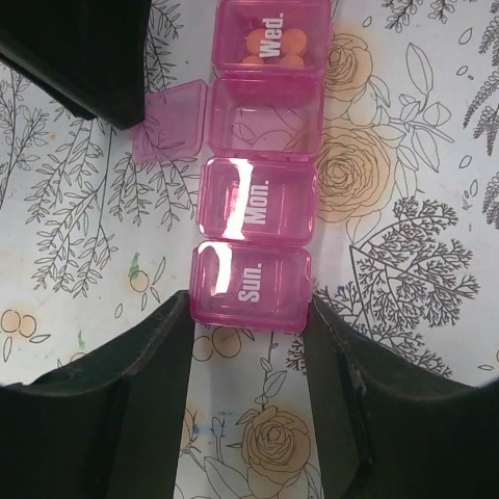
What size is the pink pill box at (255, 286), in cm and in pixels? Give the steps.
Physical span ≈ 3.9 cm
Endpoints: (191, 280), (310, 292)
Span in pixels = √((310 - 191)² + (292 - 280)²) = 120 px
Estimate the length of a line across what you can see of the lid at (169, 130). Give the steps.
Physical span ≈ 2.8 cm
Endpoints: (169, 89), (169, 158)
Span in pixels = 158 - 89 = 69 px
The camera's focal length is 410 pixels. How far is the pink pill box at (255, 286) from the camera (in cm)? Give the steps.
Distance from the camera = focal length · physical span / span in pixels = 410 · 3.9 / 120 = 13.3 cm
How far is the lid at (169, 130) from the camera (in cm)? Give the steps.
Distance from the camera = focal length · physical span / span in pixels = 410 · 2.8 / 69 = 16.6 cm
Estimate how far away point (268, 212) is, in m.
0.133
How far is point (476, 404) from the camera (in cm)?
4.0
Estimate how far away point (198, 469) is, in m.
0.155
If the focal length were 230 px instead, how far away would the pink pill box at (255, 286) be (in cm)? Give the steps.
Distance from the camera = focal length · physical span / span in pixels = 230 · 3.9 / 120 = 7.5 cm
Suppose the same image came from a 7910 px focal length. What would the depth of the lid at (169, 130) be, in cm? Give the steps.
Distance from the camera = focal length · physical span / span in pixels = 7910 · 2.8 / 69 = 321.0 cm
